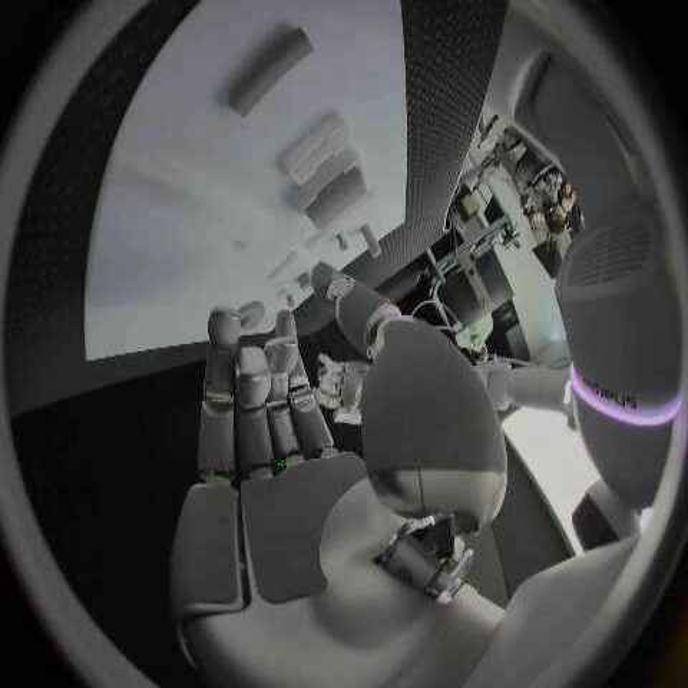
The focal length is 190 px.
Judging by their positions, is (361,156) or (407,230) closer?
(361,156)

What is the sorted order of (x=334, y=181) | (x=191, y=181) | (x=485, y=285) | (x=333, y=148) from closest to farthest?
(x=191, y=181) → (x=333, y=148) → (x=334, y=181) → (x=485, y=285)

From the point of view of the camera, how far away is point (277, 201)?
0.160 meters

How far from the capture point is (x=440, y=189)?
0.309m

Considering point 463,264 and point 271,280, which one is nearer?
point 271,280

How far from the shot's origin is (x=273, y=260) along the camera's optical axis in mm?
232

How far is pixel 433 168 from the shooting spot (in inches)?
9.42

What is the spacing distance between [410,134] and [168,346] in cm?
40.1

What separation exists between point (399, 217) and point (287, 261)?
23.0cm

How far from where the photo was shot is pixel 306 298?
0.433 m

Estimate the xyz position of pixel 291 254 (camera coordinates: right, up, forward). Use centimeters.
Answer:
(-6.3, 9.5, 24.5)

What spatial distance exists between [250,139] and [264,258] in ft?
0.427

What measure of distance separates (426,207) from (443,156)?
0.133 m

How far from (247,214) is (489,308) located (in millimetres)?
1371

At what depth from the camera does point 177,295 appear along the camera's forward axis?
168 millimetres

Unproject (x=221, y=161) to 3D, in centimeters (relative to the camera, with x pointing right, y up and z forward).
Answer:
(-8.2, 10.2, 9.7)

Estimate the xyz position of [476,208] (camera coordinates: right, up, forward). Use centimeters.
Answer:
(105.3, 82.2, 111.9)

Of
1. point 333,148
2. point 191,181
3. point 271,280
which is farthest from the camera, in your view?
point 271,280

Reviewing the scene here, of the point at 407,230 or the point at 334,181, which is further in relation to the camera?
the point at 407,230

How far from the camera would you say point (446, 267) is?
117.6cm

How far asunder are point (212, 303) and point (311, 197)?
0.168 metres

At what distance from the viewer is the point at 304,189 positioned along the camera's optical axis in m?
0.162

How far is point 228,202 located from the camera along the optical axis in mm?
129
